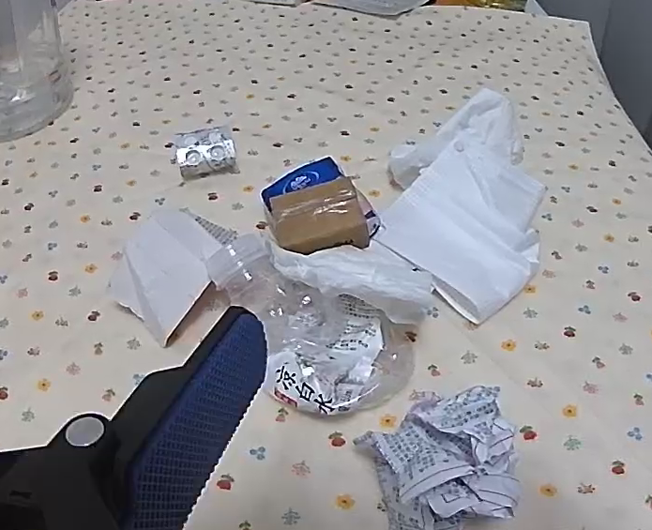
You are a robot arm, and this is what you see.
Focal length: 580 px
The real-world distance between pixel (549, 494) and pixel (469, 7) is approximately 24.0 in.
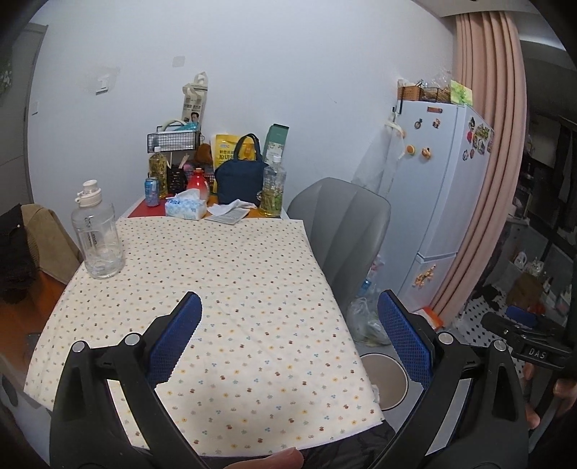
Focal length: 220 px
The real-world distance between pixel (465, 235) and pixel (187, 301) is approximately 62.7 in.
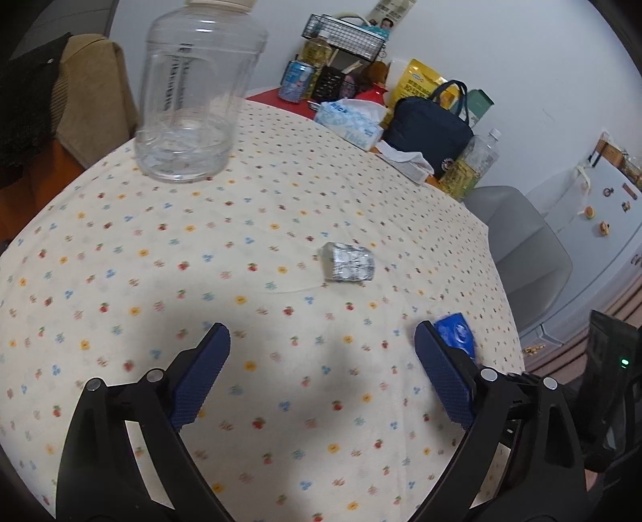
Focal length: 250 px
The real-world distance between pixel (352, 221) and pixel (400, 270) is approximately 3.2 in.
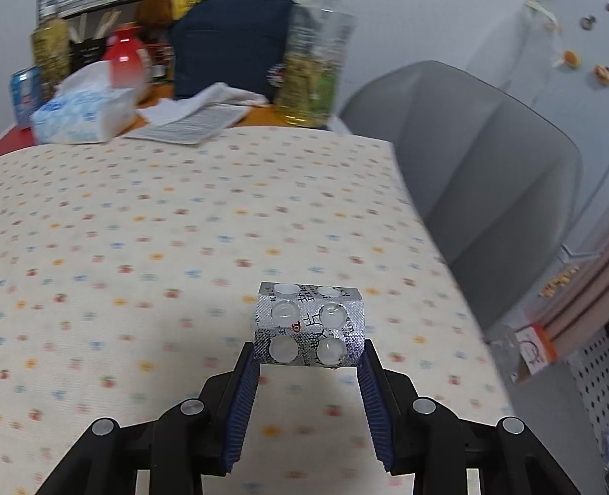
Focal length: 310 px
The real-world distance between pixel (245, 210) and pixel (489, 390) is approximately 9.7 in.
